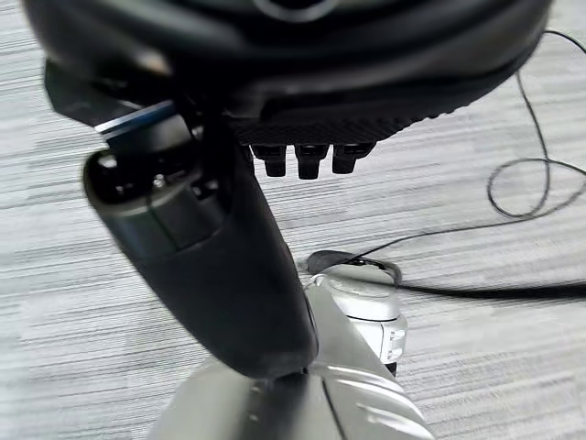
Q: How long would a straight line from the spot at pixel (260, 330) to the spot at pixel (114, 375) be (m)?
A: 0.687 m or so.
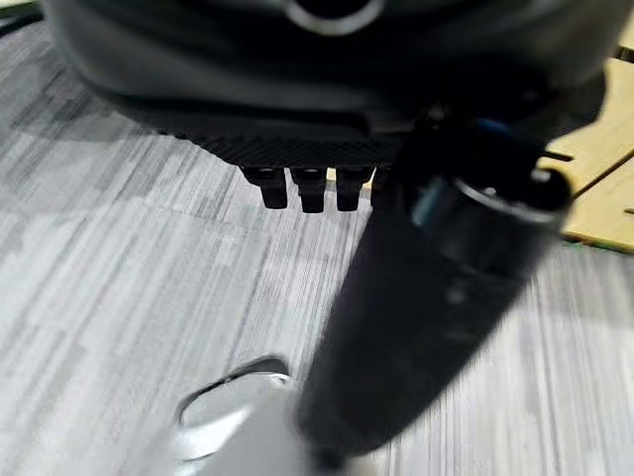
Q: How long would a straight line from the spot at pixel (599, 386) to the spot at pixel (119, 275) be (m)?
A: 1.064 m or so.
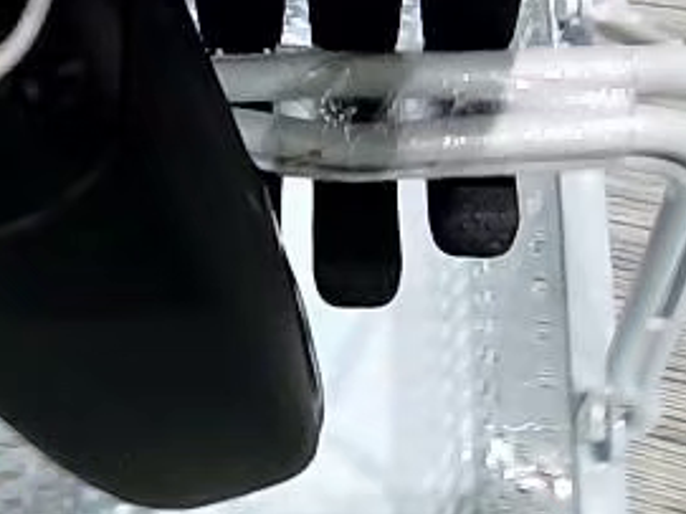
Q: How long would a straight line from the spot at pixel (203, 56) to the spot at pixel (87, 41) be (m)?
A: 0.013 m or so.
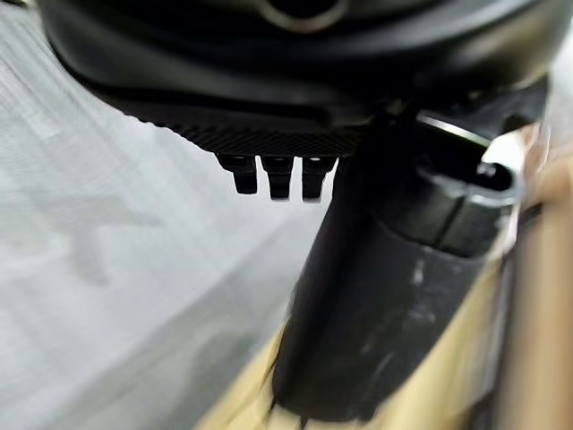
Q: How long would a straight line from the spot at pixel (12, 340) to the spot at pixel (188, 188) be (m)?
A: 0.444 m or so.
